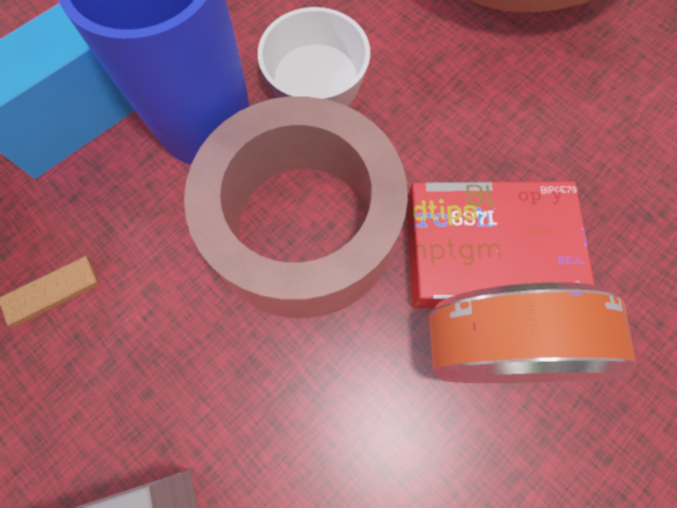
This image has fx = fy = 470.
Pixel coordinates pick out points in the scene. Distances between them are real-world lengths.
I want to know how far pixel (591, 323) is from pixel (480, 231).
about 3.3 inches
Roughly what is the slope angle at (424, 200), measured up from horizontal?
about 0°
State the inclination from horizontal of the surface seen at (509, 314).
about 27°
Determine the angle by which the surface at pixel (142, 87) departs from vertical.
about 1°
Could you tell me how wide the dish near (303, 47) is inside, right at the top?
about 2.5 inches
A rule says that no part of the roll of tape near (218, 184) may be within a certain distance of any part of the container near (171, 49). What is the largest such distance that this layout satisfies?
about 0.2 inches
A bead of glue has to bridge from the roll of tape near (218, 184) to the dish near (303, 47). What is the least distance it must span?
about 0.6 inches
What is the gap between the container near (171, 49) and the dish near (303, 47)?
about 0.5 inches
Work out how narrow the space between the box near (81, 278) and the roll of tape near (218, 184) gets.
about 2.5 inches
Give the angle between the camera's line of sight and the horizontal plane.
about 72°
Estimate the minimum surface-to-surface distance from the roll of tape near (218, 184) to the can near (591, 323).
about 1.3 inches
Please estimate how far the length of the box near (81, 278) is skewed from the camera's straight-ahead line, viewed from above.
about 61°
